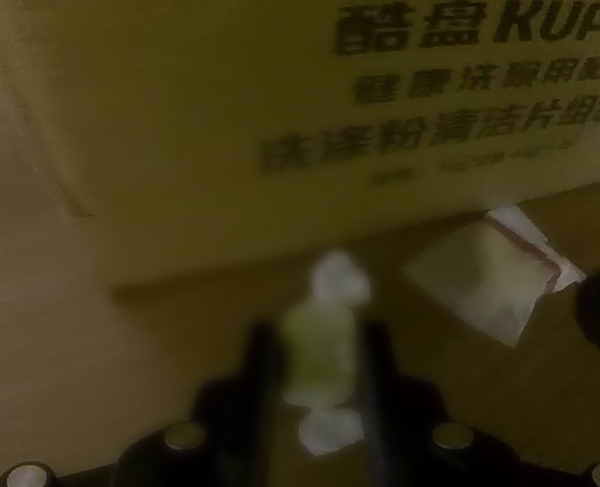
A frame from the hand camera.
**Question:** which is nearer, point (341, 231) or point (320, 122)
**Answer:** point (320, 122)

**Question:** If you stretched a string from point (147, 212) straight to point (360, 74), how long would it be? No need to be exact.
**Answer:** 6 cm

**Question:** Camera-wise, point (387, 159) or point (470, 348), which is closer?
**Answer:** point (387, 159)

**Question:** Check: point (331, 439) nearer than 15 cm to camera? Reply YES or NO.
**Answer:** YES

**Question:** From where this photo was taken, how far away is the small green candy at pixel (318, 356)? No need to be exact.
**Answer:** 12 cm

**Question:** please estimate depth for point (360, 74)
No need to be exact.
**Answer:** 11 cm

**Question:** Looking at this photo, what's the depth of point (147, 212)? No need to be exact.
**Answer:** 13 cm

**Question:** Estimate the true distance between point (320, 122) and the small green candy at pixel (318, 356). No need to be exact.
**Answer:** 6 cm

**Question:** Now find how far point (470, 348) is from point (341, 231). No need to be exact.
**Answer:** 6 cm

